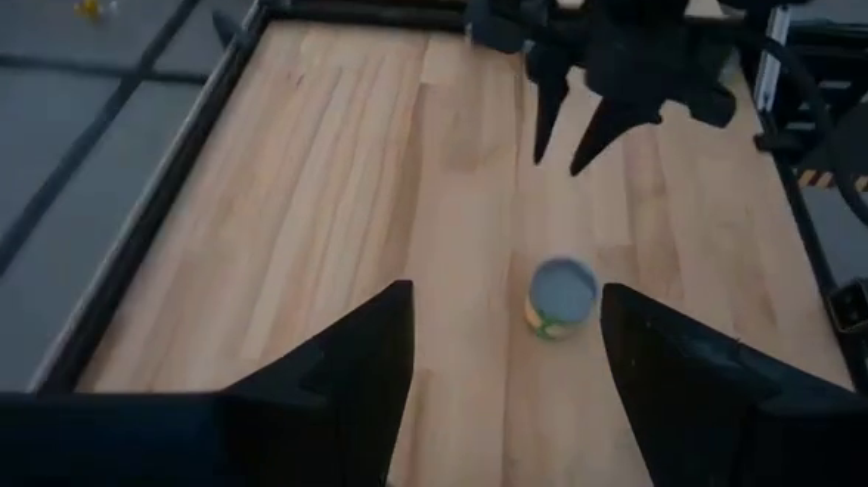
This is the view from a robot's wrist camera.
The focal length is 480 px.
<question>Where is the can lid left-right relative to the gripper fingers, and how far?
(1) left: 6.9 cm (2) right: 6.9 cm</question>
<answer>2</answer>
<question>How far does the arm still need to advance before the fingertips are even with the can lid?
(1) 99.4 cm (2) 54.5 cm (3) 29.8 cm (4) 181.3 cm</question>
<answer>3</answer>
